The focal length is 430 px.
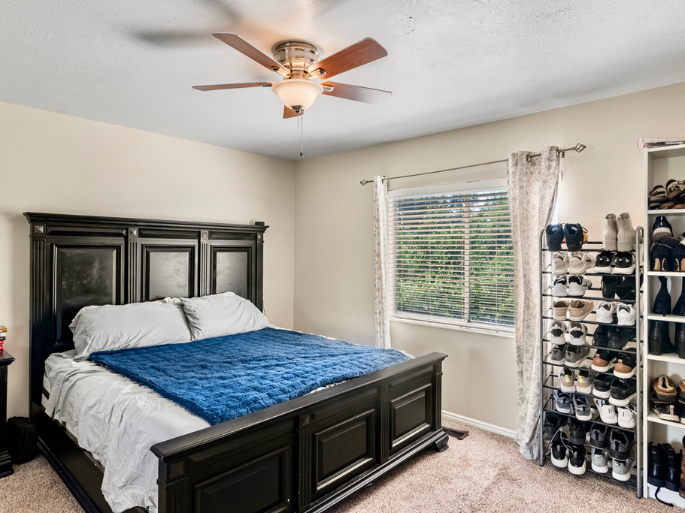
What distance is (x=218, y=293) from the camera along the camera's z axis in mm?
4300

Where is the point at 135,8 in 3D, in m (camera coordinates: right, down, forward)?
(-0.90, -1.08, 1.88)

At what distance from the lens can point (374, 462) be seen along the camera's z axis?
2.64 metres

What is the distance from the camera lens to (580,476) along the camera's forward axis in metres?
2.76

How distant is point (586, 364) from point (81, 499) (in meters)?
3.10

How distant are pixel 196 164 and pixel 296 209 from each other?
4.20 feet

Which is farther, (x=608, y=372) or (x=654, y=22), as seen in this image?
(x=608, y=372)

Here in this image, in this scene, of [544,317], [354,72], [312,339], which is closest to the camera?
[354,72]

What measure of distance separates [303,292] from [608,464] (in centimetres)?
324

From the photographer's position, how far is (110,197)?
3655 millimetres

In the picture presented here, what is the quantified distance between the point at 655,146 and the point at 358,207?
2.53 meters

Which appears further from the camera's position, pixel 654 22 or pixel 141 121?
pixel 141 121

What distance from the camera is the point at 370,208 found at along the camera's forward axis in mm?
4305

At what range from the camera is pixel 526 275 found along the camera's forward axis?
124 inches

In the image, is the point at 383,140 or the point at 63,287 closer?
the point at 63,287

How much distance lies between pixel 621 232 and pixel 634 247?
4.8 inches

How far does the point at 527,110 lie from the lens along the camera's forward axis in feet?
10.5

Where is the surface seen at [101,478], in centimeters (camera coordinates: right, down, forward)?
(-118, 109, 213)

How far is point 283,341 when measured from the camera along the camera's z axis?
3.50 m

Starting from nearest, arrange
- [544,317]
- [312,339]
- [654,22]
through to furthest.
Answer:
[654,22] < [544,317] < [312,339]

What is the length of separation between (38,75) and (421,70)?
229 centimetres

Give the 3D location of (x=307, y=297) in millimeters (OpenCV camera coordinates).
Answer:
(-405, 465, 4968)

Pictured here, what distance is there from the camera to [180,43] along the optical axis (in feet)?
7.19
